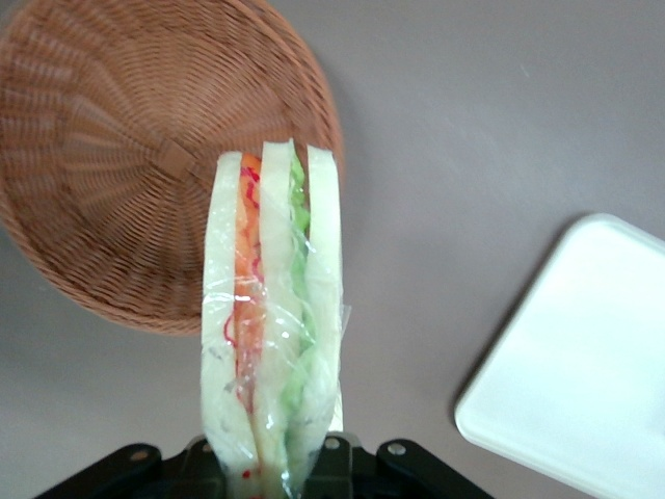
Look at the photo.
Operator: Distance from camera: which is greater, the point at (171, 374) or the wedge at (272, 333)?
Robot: the point at (171, 374)
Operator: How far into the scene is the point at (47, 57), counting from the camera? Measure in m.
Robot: Roughly 0.321 m.
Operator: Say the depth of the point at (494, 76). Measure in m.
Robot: I'd estimate 0.350 m.
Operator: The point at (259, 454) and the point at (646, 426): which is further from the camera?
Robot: Probably the point at (646, 426).
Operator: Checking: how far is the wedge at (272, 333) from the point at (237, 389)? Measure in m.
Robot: About 0.016 m, straight-line.
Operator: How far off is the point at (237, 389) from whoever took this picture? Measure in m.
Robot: I'd estimate 0.102 m.
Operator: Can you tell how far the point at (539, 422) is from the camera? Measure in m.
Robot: 0.431 m, roughly.
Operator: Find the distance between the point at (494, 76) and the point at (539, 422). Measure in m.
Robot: Around 0.355 m, point to point.
